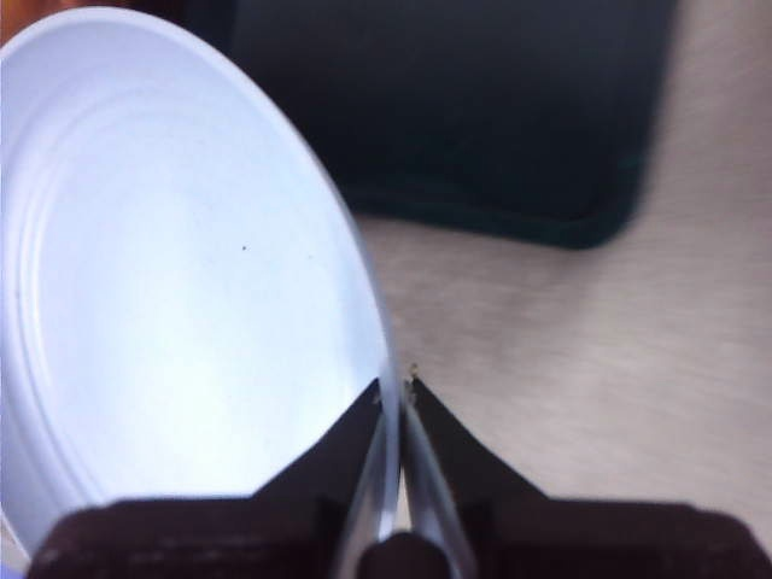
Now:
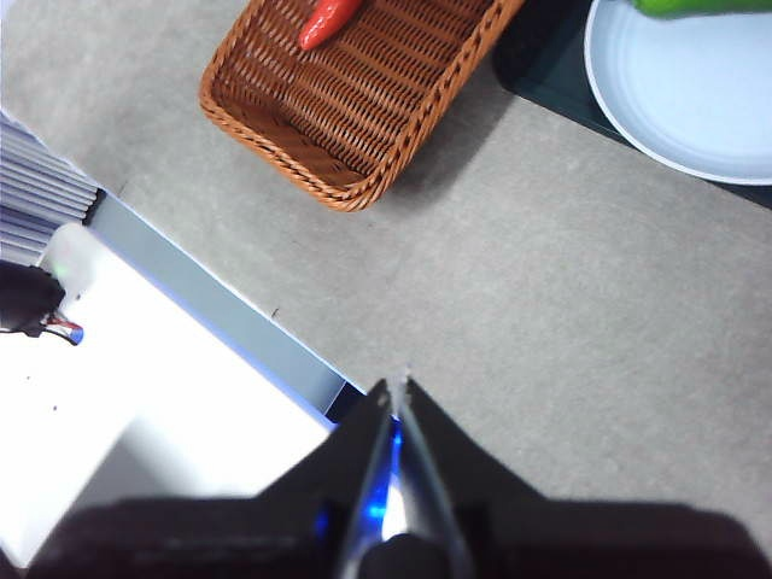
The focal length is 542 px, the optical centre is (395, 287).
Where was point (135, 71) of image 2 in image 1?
out of view
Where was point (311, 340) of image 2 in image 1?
hidden
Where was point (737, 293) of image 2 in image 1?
[498, 354]
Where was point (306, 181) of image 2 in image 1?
out of view
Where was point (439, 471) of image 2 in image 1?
on the gripper
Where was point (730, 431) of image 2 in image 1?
hidden
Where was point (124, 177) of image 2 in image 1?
out of view
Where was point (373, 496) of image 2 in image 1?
on the gripper
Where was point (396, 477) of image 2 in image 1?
moved
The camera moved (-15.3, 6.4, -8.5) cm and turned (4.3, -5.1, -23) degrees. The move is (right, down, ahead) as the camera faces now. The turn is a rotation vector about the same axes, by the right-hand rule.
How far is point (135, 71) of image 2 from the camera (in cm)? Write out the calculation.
In image 1: out of view, so can't triangulate
Depth by eye ~ 54.8 cm
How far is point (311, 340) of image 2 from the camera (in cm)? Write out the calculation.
In image 1: hidden, so can't triangulate
Depth by eye ~ 42.0 cm
